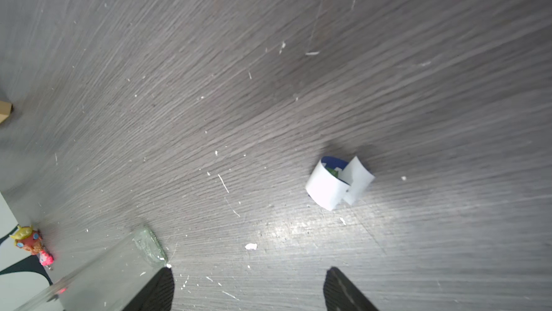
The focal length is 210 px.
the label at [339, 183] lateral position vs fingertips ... 4.6 cm right
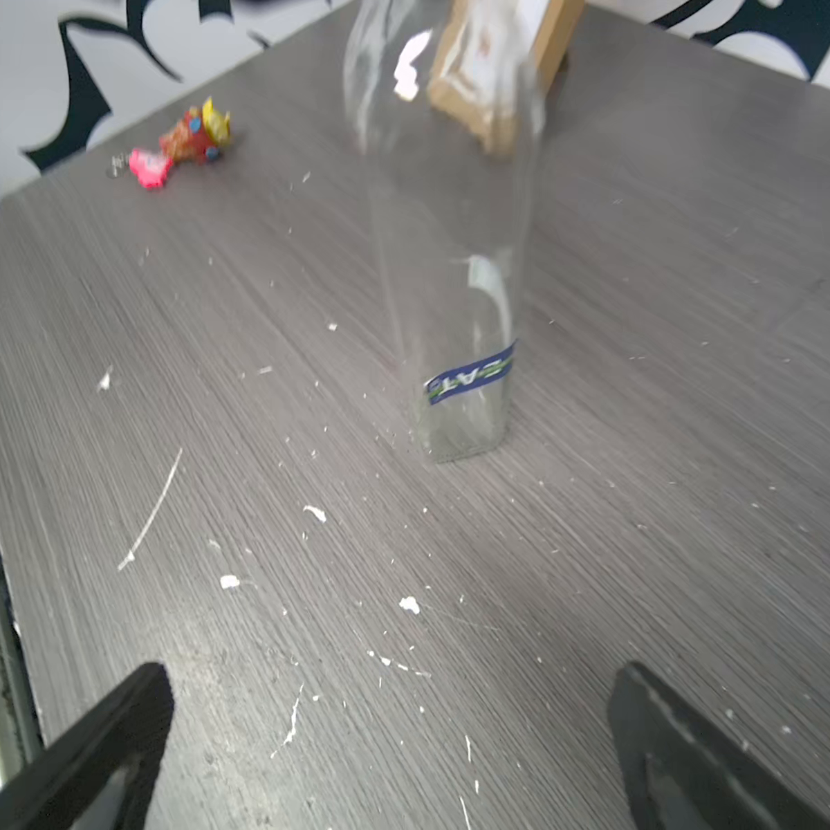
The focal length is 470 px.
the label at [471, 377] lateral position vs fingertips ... 3.0 cm right
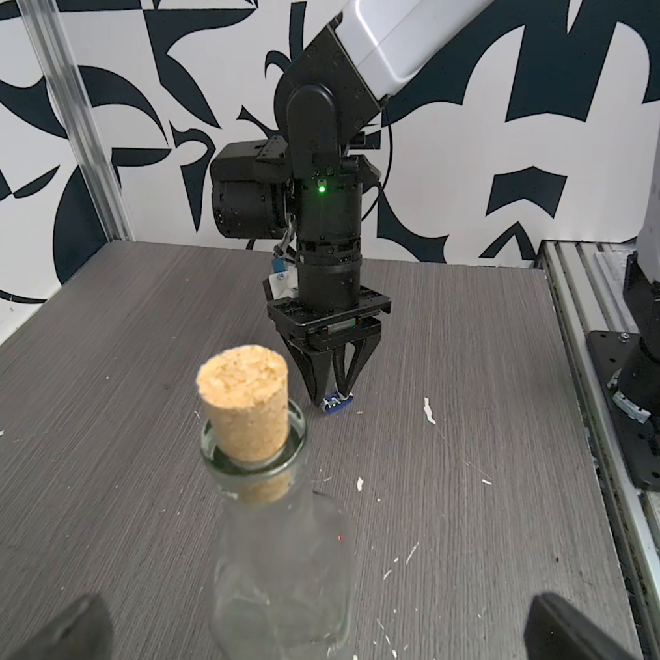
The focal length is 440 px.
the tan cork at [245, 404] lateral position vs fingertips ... 1.5 cm left
